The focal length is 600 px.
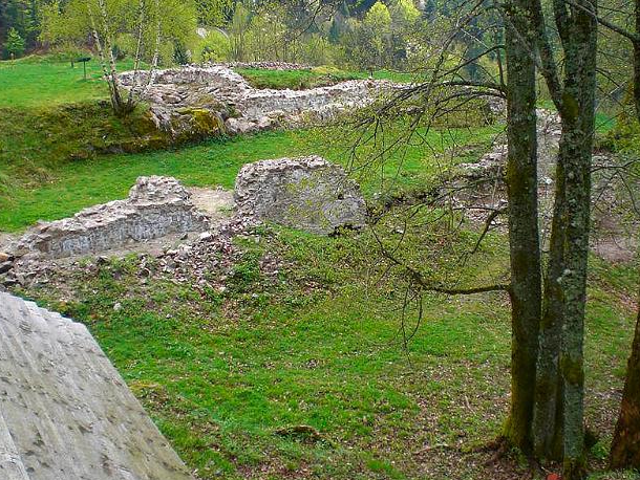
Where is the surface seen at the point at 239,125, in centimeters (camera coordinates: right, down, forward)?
(-348, -499, 2571)

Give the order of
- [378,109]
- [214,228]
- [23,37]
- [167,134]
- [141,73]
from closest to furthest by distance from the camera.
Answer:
[378,109]
[214,228]
[167,134]
[141,73]
[23,37]

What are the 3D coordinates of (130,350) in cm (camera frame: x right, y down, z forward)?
(-370, 215, 1180)

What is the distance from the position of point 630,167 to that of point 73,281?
36.9ft

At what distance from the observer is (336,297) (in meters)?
14.3

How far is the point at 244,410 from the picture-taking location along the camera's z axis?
33.1 ft

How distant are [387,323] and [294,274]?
2.70 metres

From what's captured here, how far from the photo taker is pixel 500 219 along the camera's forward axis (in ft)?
60.2

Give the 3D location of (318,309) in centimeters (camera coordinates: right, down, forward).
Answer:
(-4, 162, 1398)

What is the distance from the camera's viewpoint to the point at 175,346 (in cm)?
1205

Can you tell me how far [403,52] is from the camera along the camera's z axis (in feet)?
29.7

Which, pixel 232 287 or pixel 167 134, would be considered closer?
pixel 232 287

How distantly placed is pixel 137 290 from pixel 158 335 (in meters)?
1.52

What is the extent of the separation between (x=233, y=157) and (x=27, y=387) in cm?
1874

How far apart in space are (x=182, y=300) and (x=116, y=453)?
8424 mm

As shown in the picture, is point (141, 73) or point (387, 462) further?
point (141, 73)

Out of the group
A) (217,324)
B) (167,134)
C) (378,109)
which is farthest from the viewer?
(167,134)

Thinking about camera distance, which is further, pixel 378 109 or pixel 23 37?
pixel 23 37

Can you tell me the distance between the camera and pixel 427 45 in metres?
7.84

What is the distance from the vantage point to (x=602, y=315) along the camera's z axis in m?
14.6

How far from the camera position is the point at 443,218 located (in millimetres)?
8936

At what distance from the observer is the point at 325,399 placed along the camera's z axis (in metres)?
10.5

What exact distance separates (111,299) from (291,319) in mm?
3925
